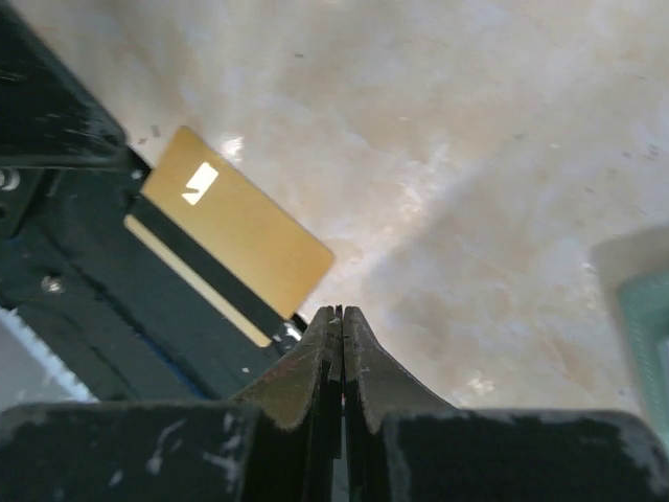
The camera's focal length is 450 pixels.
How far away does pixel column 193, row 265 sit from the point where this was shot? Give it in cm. About 20.1 cm
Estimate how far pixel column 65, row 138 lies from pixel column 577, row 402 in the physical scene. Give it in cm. About 18.9 cm
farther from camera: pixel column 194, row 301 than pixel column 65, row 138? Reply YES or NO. YES
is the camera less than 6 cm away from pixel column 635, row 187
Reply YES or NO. NO
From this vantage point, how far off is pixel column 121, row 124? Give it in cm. About 19.9 cm
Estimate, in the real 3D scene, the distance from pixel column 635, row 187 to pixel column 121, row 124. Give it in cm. About 20.0 cm
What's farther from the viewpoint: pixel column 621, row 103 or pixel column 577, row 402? Pixel column 577, row 402
